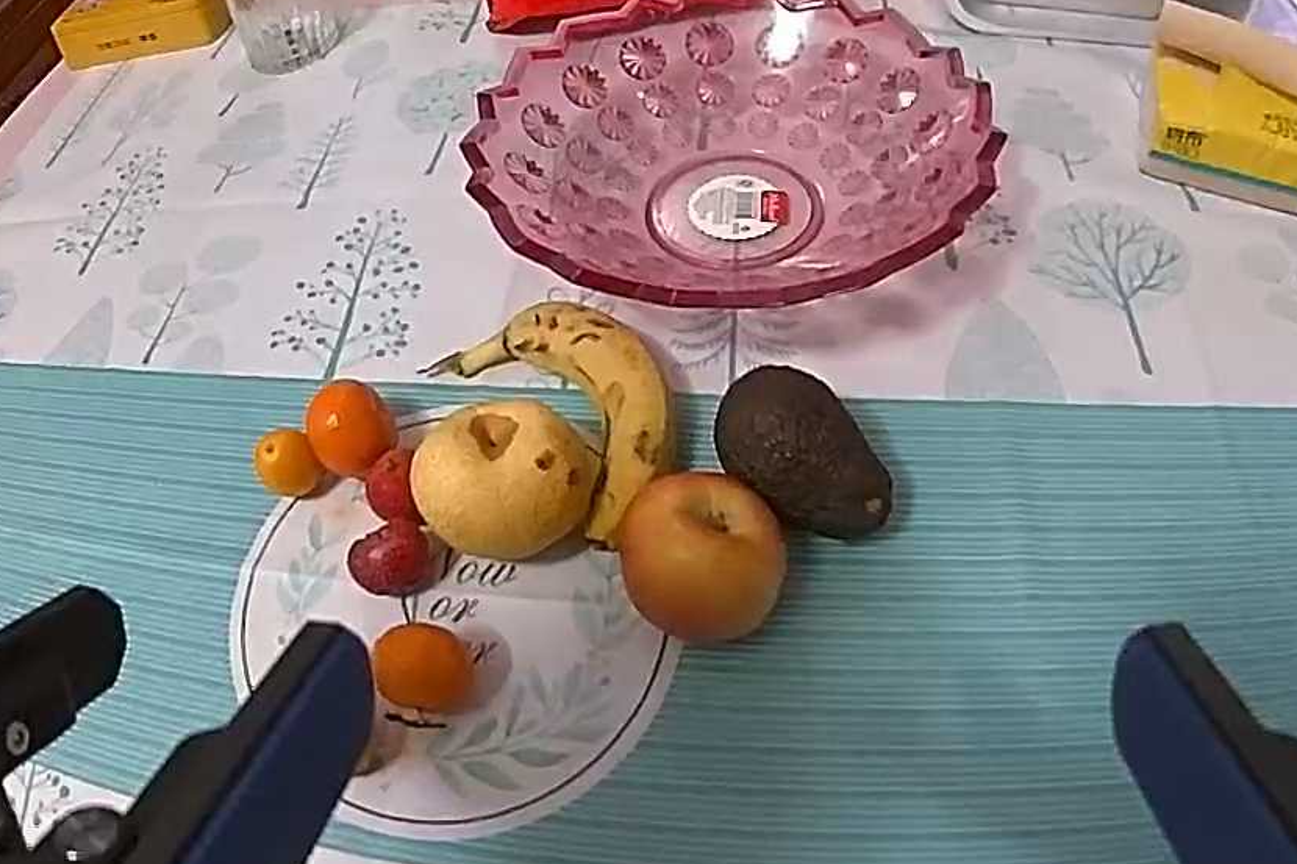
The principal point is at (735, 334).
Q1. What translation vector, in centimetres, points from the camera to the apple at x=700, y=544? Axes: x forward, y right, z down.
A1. [33.8, -1.5, 6.6]

